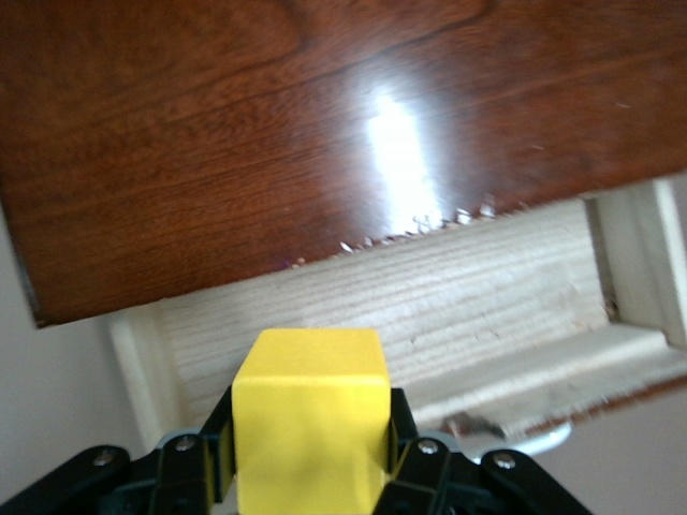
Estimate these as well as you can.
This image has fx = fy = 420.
How far away from the viewer does the point at (569,57) sit? No need to be exact. Spell it out.

eight inches

Which has the larger distance to the camera, the point at (159,211) or the point at (662,269)?

the point at (662,269)

From this vantage point, how far off is the point at (644,175)? No need to be exact. Spell it out.

eight inches

How far is the point at (509,453) away from the point at (662,269)? No need to be exact. Spell it out.

nine inches

For this image, determine the depth of the point at (520,251). No need to be exact. Spell it out.

eleven inches

how far is the point at (520,251) from the point at (569,57) in real life
No need to be exact. Spell it out.

five inches

